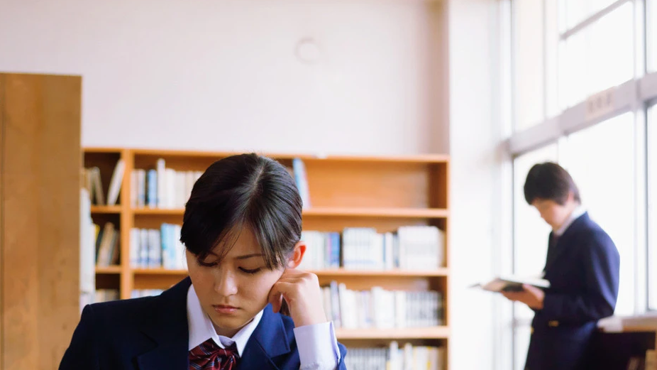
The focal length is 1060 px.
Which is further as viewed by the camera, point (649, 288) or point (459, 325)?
point (459, 325)

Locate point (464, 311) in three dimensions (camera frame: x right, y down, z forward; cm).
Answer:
(88, 82, 684)

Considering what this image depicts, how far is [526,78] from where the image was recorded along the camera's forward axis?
6844mm

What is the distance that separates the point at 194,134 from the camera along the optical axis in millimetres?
7035

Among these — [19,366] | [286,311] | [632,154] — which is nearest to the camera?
[286,311]

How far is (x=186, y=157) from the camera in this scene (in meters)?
6.72

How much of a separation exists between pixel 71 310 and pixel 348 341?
8.89 feet

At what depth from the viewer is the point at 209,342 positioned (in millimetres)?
1783

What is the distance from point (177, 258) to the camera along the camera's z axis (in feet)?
21.2

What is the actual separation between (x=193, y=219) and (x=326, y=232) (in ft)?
16.5

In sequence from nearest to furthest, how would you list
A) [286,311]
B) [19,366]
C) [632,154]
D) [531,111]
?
1. [286,311]
2. [19,366]
3. [632,154]
4. [531,111]

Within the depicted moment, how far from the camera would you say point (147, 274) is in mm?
6619

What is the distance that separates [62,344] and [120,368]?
2.81m

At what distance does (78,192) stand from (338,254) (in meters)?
2.57

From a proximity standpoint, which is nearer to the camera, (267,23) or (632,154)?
(632,154)

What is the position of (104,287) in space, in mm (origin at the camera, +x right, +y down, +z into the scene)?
(-1333, 623, 6574)

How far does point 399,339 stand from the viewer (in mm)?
6869

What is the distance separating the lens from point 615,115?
552 cm

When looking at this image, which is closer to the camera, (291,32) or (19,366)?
(19,366)

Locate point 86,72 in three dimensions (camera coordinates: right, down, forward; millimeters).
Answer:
(-1510, -700, 6986)

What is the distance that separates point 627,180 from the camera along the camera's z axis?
546cm

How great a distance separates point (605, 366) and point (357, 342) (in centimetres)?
216

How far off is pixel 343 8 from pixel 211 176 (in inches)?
220
